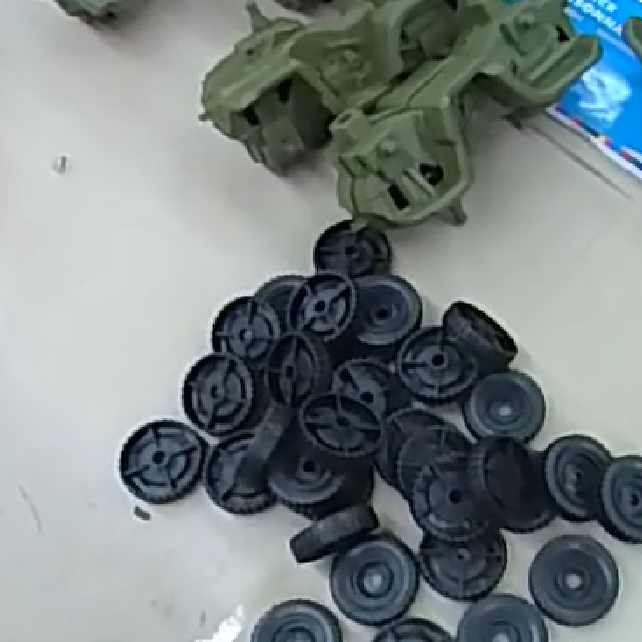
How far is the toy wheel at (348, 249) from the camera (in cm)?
58.2
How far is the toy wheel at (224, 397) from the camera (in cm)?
54.5
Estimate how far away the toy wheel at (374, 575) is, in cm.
50.8
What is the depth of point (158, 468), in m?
0.533
